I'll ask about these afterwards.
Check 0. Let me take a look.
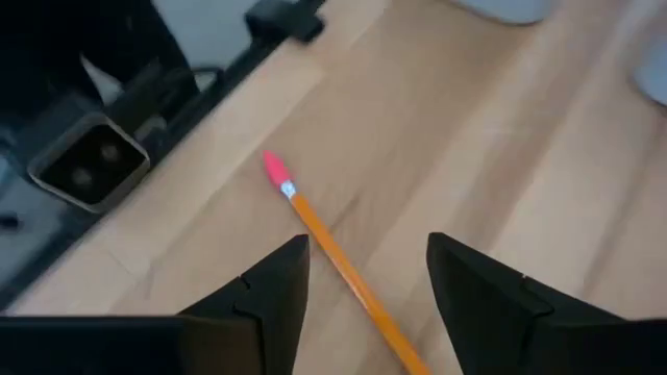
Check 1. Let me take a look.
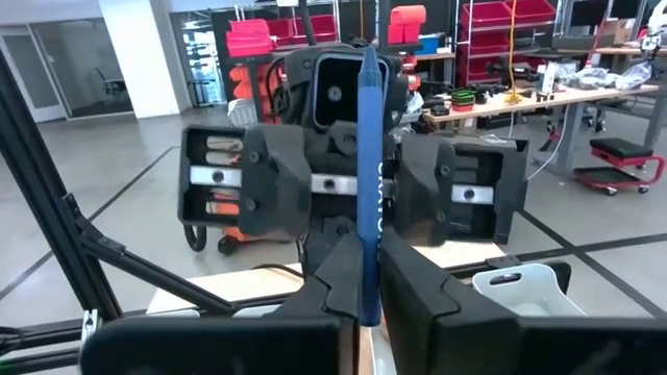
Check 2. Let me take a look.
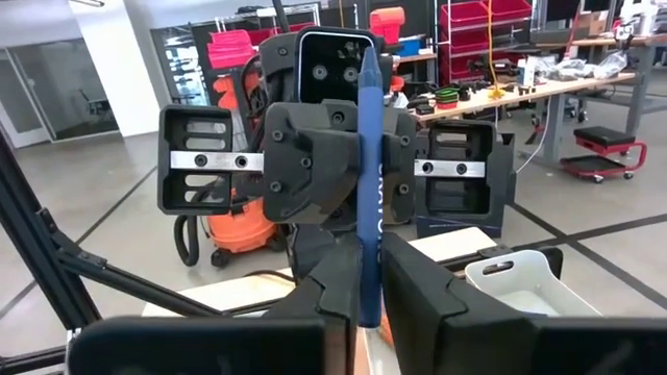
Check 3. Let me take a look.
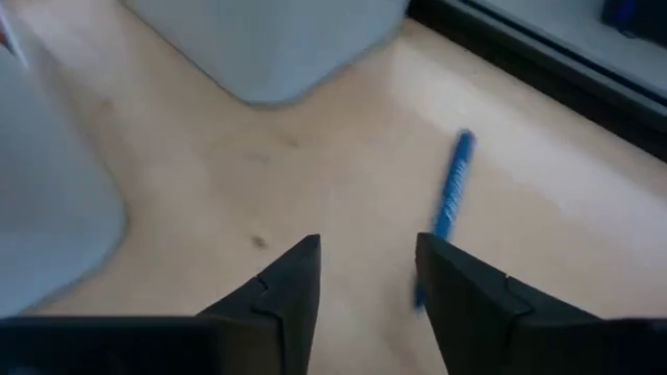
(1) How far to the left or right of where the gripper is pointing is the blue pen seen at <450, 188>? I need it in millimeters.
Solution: right by 42
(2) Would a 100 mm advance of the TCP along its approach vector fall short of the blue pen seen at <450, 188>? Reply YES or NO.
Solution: NO
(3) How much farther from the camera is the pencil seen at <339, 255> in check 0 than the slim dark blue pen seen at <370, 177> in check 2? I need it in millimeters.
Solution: 65
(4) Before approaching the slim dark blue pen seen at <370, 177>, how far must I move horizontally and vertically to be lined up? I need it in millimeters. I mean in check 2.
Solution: right by 0, up by 23
